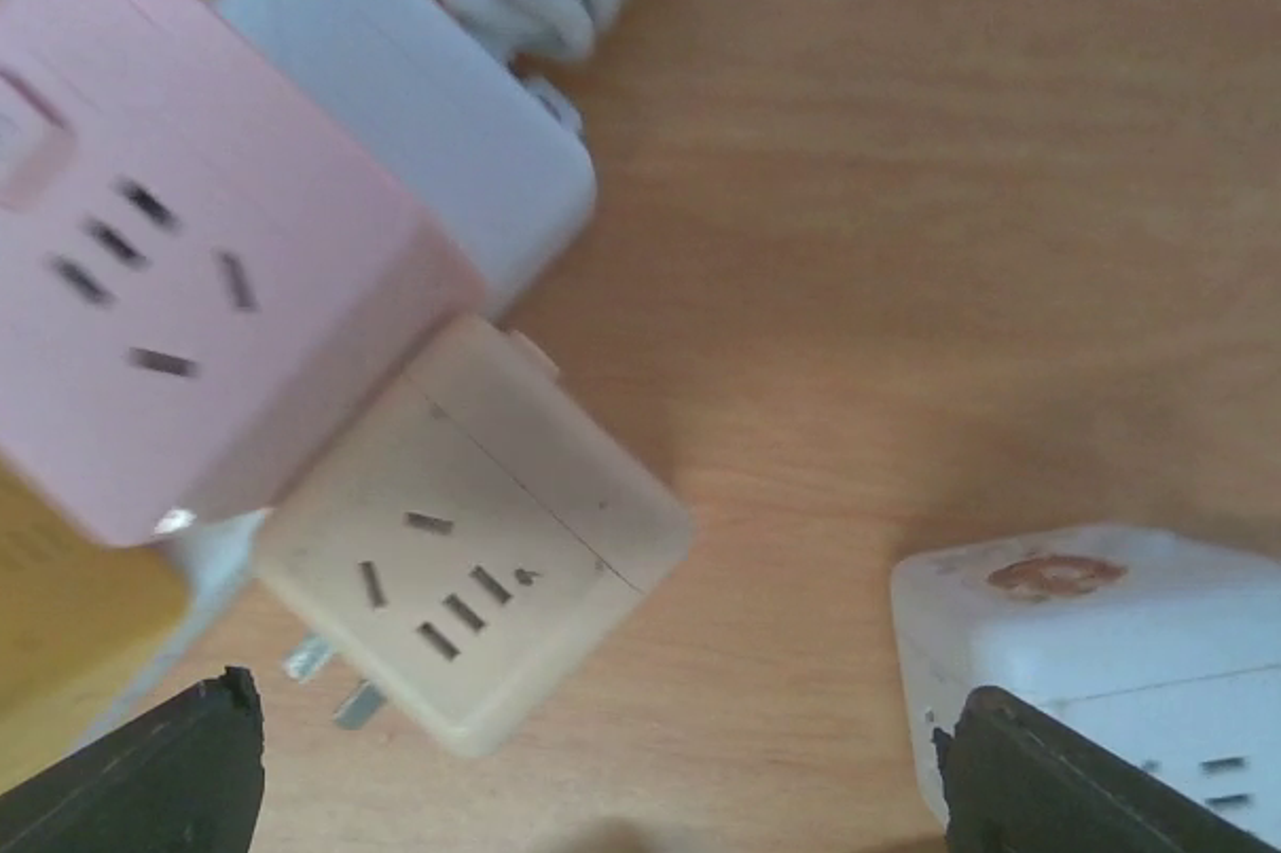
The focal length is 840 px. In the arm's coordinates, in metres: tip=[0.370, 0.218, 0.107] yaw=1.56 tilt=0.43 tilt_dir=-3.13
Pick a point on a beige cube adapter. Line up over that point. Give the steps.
Beige cube adapter: pixel (473, 536)
Spot straight below the gripper: (606, 636)
Offset right in the picture ≈ -0.021 m
Offset up in the picture ≈ 0.017 m
Picture right, in the arm's axes = (cos(yaw), sin(yaw)) = (cos(1.56), sin(1.56)) = (0.011, 1.000)
Picture up, in the arm's axes = (-sin(yaw), cos(yaw)) = (-1.000, 0.011)
Move = offset right · picture right + offset up · picture up = -0.021 · (0.011, 1.000) + 0.017 · (-1.000, 0.011) = (-0.017, -0.021) m
Goal = tip + move = (0.370, 0.218) + (-0.017, -0.021) = (0.353, 0.197) m
Length of the move = √((-0.017)² + (-0.021)²) = 0.027 m
Lined up already (within 0.02 m)? 0.027 ≥ 0.02, so no
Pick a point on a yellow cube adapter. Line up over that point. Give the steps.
Yellow cube adapter: pixel (45, 621)
Spot straight below the gripper: (606, 636)
Offset right in the picture ≈ -0.082 m
Offset up in the picture ≈ 0.006 m
Picture right, in the arm's axes = (cos(yaw), sin(yaw)) = (cos(1.56), sin(1.56)) = (0.011, 1.000)
Picture up, in the arm's axes = (-sin(yaw), cos(yaw)) = (-1.000, 0.011)
Move = offset right · picture right + offset up · picture up = -0.082 · (0.011, 1.000) + 0.006 · (-1.000, 0.011) = (-0.007, -0.082) m
Goal = tip + move = (0.370, 0.218) + (-0.007, -0.082) = (0.363, 0.136) m
Length of the move = √((-0.007)² + (-0.082)²) = 0.082 m
Lined up already (within 0.02 m)? 0.082 ≥ 0.02, so no
